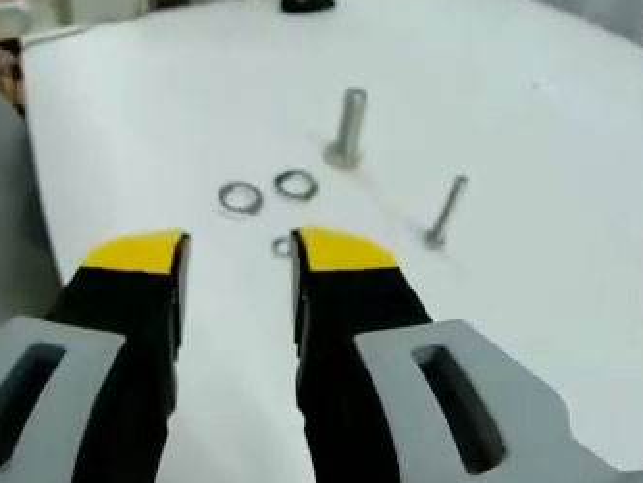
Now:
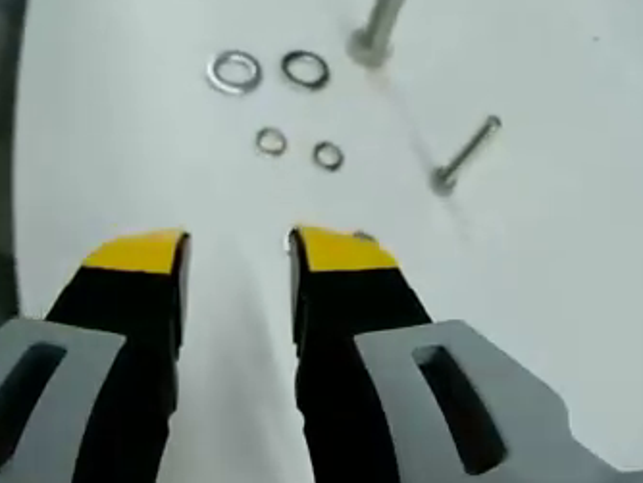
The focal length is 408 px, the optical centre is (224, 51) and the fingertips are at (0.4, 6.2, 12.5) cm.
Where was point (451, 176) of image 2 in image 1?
[439, 233]
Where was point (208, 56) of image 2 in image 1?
[214, 191]
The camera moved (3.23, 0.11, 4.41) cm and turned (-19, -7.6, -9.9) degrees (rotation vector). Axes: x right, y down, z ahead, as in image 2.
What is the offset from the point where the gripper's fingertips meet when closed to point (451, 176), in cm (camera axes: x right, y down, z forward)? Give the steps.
In image 1: (439, 233)
Lens distortion: too large to triangulate
Estimated depth ≈ 19.4 cm
Right of the camera ≈ 12.6 cm
Down from the camera ≈ 6.9 cm
Offset = (right, down, depth) − fingertips = (12.6, 6.9, 19.4) − (0.4, 6.2, 12.5) = (12.2, 0.7, 6.9) cm
Between the fingers? no
